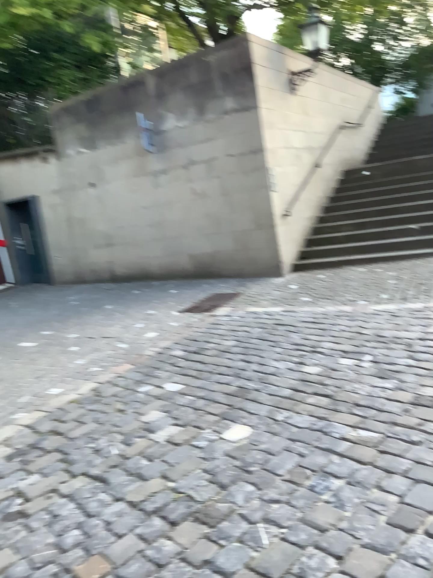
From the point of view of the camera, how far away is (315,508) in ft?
6.41

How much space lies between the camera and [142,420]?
121 inches

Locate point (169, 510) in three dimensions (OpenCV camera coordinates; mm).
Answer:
(-203, 995, 2105)

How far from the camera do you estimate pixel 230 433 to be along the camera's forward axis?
271cm

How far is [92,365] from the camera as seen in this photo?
4391mm

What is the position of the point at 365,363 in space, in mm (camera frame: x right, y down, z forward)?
(1052, 567, 3373)

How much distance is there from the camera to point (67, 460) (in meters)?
2.72

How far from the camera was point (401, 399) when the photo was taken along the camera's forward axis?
2744mm

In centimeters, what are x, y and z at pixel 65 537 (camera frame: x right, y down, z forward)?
(-64, 108, 205)

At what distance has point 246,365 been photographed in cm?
377

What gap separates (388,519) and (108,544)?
111 centimetres

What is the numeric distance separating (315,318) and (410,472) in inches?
104

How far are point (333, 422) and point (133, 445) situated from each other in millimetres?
1141

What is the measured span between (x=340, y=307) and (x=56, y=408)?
9.61ft

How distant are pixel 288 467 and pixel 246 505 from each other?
325mm

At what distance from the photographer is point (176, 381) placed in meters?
3.69

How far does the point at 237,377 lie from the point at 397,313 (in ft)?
5.85

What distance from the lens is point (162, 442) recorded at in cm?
273
